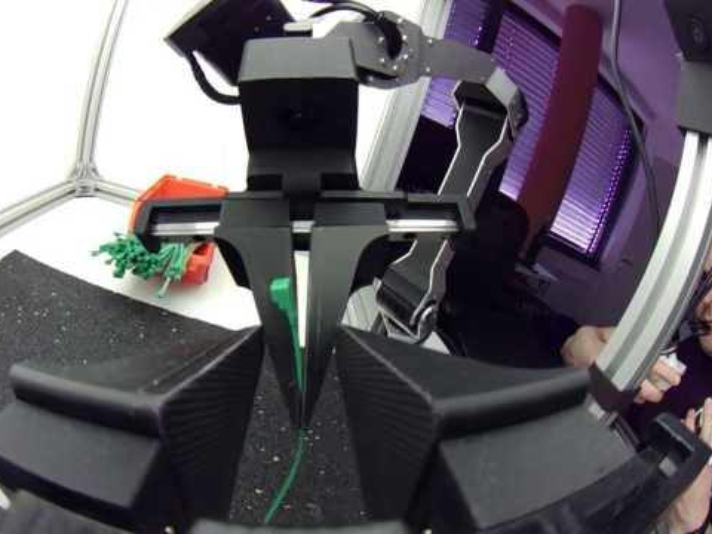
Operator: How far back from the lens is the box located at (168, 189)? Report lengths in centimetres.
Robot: 59.2 cm
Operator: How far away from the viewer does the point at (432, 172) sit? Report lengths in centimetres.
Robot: 200.9 cm
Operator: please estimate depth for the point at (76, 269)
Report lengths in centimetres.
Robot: 40.6 cm
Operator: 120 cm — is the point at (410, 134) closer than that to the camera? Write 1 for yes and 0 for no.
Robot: 1
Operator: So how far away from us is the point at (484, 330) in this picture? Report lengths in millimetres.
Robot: 1218 mm
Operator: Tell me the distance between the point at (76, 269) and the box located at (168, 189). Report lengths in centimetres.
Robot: 26.1 cm
